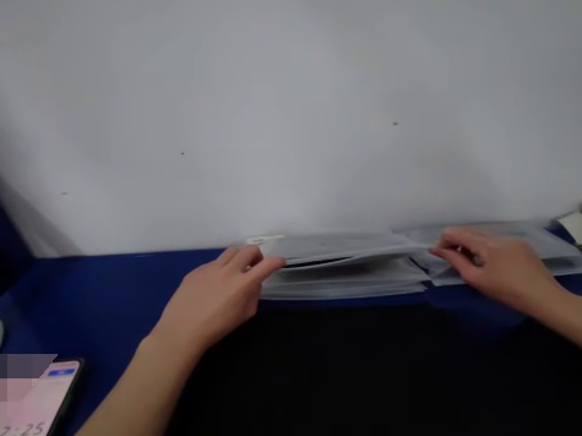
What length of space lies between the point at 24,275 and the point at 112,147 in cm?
26.8

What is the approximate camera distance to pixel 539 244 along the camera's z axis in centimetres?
47.1

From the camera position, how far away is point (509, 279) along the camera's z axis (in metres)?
0.334

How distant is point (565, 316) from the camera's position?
12.40 inches

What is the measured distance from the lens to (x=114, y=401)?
0.253 m

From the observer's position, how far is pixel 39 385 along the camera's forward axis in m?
0.310

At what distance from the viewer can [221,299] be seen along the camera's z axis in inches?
11.88

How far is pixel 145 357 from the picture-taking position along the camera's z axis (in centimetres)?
28.2

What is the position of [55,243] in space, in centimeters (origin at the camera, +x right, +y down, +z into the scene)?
(-32.2, 4.6, 50.6)

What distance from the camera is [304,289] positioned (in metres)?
0.420

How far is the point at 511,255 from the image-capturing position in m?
0.335

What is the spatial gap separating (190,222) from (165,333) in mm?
236

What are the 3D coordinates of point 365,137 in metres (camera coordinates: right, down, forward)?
(0.086, -0.124, 0.435)

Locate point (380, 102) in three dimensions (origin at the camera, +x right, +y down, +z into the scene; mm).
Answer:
(99, -169, 410)
